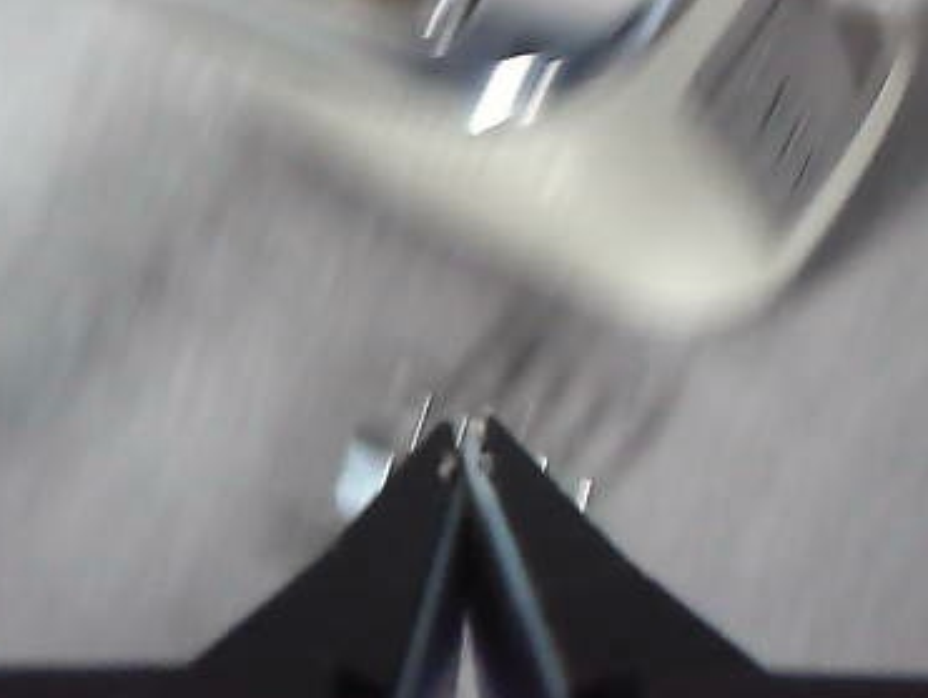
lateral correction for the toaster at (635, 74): right
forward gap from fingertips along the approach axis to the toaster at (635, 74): 5.9 inches
